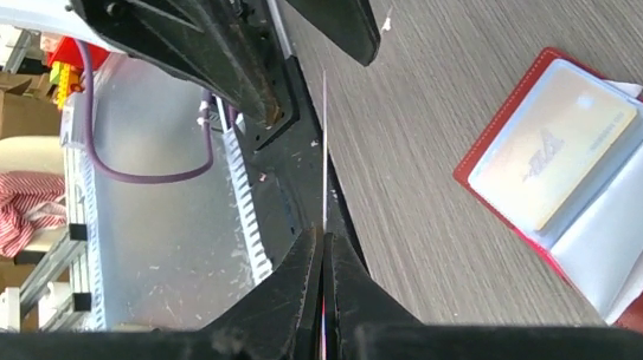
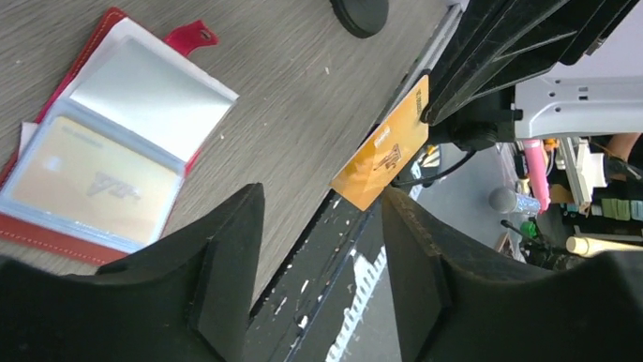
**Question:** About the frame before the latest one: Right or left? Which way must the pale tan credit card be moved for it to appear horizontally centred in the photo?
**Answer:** left

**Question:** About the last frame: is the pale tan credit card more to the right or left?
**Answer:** left

